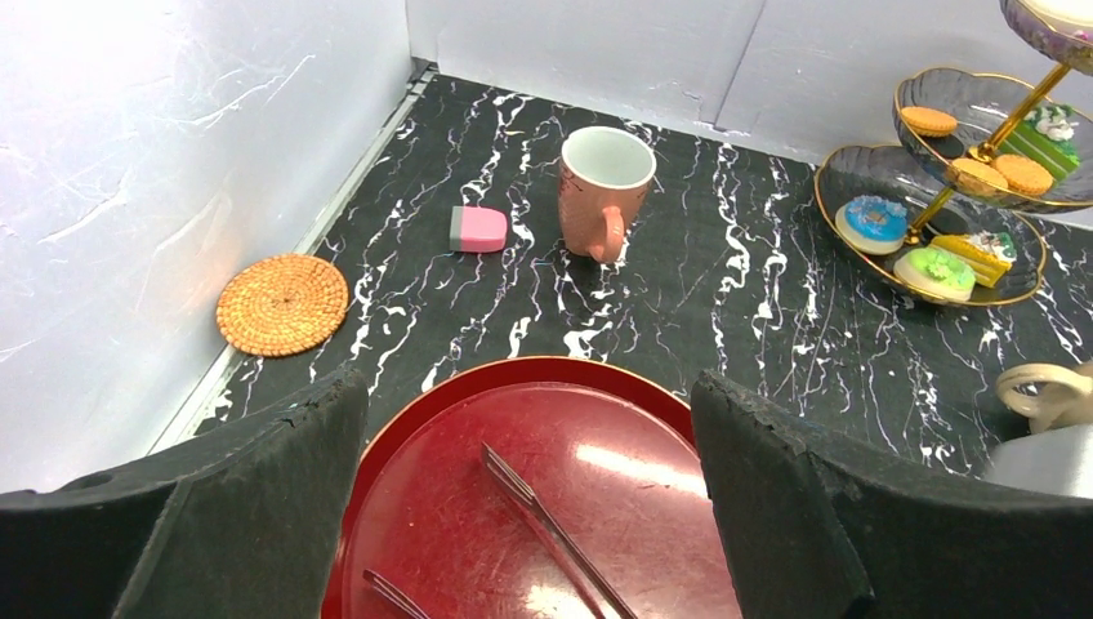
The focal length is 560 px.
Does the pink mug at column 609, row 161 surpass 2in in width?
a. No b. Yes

b

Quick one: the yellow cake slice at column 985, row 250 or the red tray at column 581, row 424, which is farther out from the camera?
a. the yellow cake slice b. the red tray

a

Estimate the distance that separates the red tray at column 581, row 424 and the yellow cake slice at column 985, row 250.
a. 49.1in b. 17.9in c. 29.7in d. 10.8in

b

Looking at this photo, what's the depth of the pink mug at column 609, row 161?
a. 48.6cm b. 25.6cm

a

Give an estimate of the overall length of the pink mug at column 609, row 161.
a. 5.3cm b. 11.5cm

b

